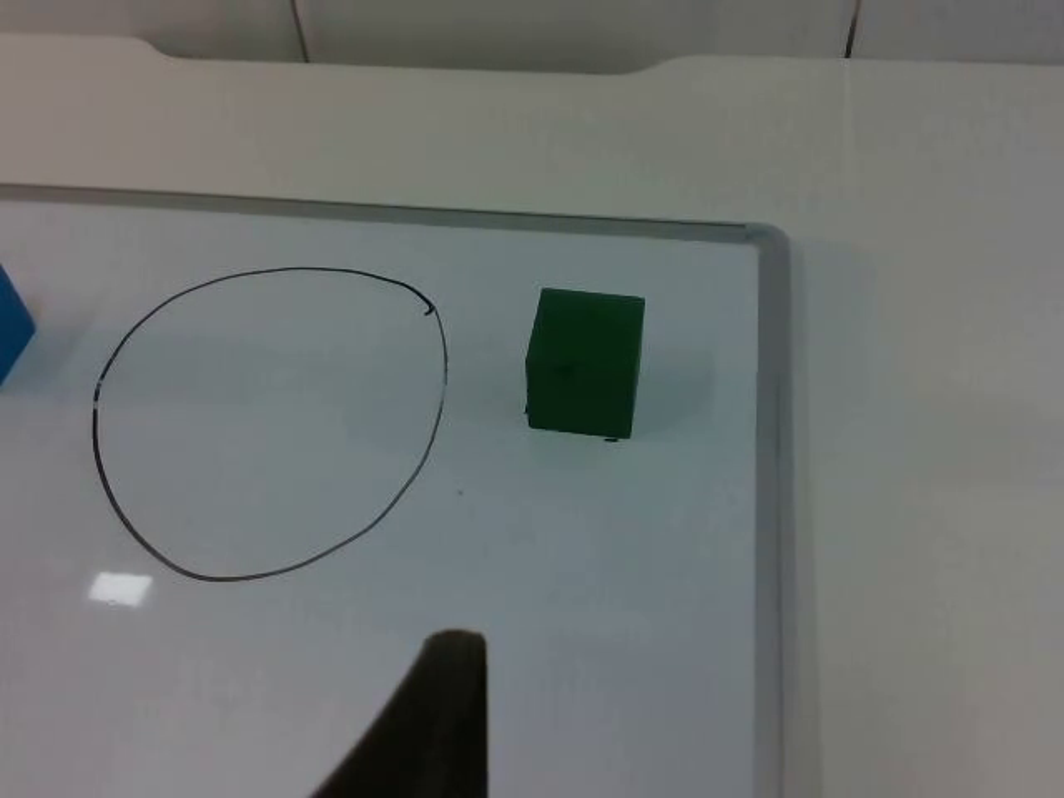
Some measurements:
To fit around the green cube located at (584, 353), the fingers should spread 50 mm.
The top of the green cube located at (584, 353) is 55 mm above the work surface.
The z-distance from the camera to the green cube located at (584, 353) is 448 mm.
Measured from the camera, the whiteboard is 424 mm away.
